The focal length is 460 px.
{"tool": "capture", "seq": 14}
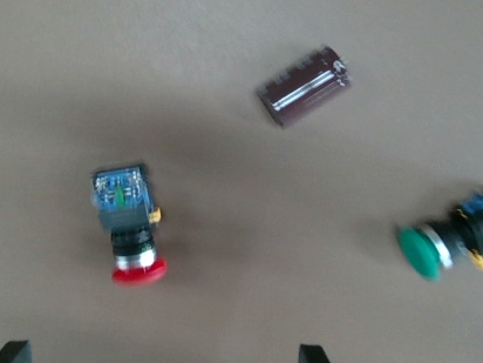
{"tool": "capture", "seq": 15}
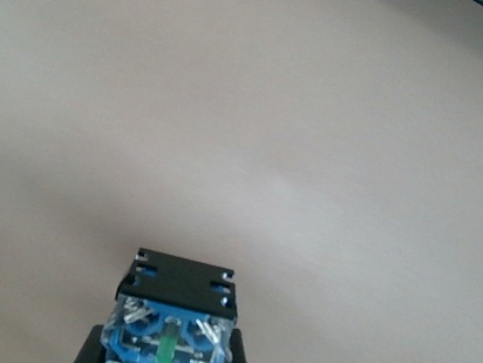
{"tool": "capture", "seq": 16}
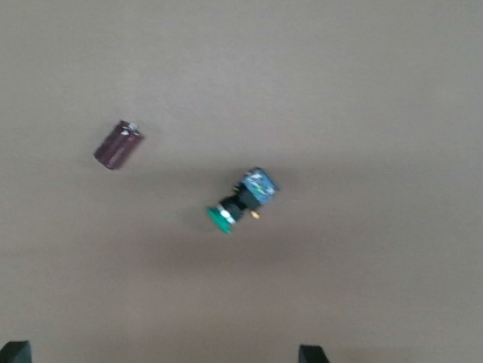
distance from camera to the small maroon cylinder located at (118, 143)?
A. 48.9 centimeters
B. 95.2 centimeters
A
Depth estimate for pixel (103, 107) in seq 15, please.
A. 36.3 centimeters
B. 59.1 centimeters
A
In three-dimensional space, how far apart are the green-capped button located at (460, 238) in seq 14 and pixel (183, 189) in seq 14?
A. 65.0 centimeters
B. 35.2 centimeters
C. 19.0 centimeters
C
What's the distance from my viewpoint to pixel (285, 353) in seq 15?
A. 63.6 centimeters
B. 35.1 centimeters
B
